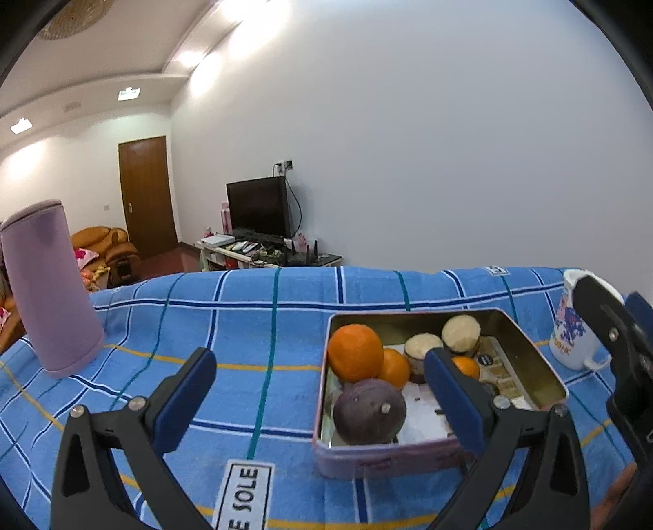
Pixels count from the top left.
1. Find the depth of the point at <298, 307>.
28.8 cm
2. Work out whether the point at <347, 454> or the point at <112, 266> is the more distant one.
The point at <112, 266>
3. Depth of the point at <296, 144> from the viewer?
156.2 cm
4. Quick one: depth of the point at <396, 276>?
30.3 cm
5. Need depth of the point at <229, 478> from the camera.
12.6 cm
